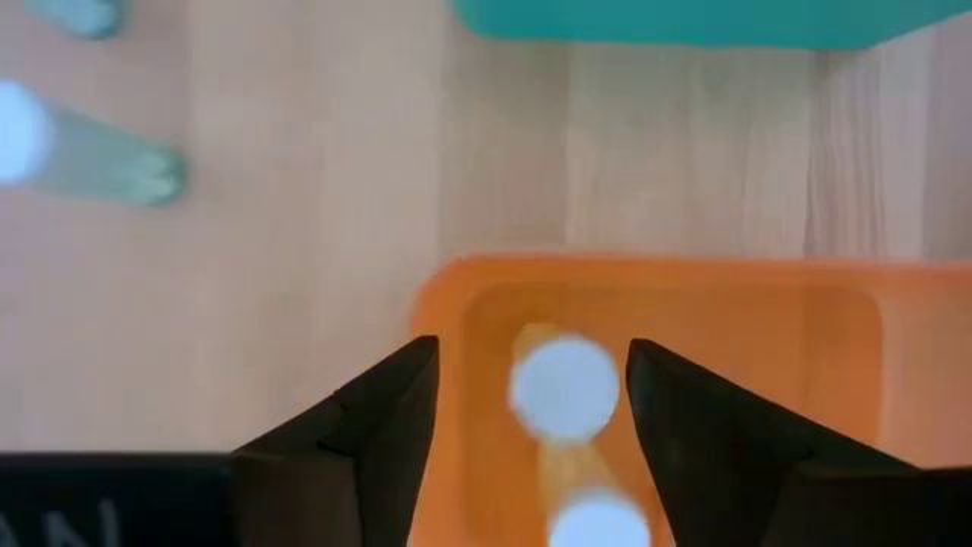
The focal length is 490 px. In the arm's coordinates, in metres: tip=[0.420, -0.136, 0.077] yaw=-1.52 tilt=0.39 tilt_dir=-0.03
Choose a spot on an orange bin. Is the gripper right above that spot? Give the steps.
Orange bin: at (457, 304)
Going straight down, the gripper lands at: (528, 356)
Error right in the image ≈ -0.021 m
Error up in the image ≈ 0.012 m
Image right, in the arm's axes = (cos(yaw), sin(yaw)) = (cos(-1.52), sin(-1.52)) = (0.051, -0.999)
Image up, in the arm's axes = (-sin(yaw), cos(yaw)) = (0.999, 0.051)
Move = error right × image right + error up × image up = -0.021 × (0.051, -0.999) + 0.012 × (0.999, 0.051) = (0.011, 0.022) m
Goal = tip + move = (0.420, -0.136) + (0.011, 0.022) = (0.431, -0.114) m
Distance to move = √(0.011² + 0.022²) = 0.025 m
Lined up (within 0.02 m)? 0.025 ≥ 0.02, so no
